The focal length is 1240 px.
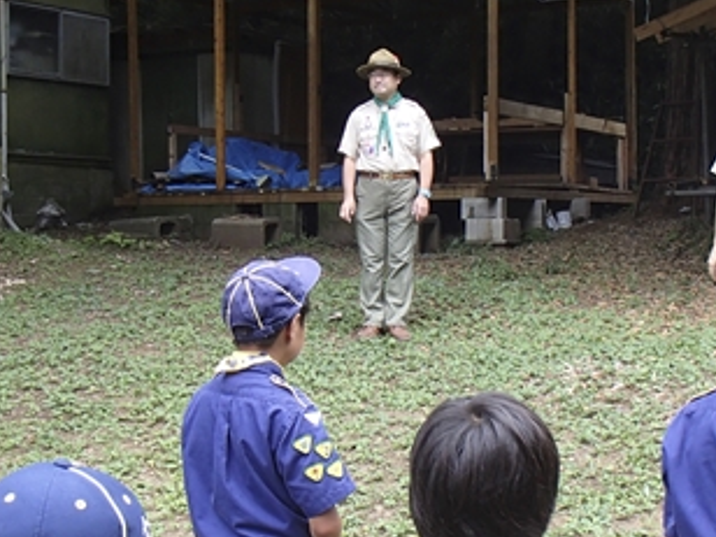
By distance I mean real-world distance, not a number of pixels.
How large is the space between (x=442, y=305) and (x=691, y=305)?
187 cm

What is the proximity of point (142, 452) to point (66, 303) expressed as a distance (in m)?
4.19

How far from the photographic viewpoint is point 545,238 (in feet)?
44.1

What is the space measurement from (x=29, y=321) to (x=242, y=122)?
27.0 feet

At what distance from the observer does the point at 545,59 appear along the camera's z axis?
17.4m

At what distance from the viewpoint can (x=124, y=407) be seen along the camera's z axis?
7103mm

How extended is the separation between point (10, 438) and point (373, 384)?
80.7 inches

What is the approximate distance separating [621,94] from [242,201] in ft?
19.4

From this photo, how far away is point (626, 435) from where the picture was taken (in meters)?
6.07

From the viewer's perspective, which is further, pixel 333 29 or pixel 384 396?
pixel 333 29

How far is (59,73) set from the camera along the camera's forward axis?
16840mm

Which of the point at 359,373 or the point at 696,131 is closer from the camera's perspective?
the point at 359,373

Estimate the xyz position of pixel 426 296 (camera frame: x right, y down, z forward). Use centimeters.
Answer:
(56, 23, 1003)

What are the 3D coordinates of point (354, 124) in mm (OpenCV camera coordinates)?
(-24, -1012, 8746)

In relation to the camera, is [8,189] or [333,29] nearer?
[8,189]

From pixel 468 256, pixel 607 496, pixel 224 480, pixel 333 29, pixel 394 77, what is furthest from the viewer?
pixel 333 29

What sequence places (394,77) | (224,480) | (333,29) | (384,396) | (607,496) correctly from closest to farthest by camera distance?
(224,480) → (607,496) → (384,396) → (394,77) → (333,29)

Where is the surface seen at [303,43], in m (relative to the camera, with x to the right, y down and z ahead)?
(-0.80, -3.29, 18.20)

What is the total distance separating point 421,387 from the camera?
7126 millimetres

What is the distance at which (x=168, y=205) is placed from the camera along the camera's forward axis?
1516 cm

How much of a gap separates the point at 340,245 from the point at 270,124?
5.05 meters

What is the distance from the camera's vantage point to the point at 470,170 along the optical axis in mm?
16579

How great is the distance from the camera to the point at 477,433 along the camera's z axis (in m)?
1.99
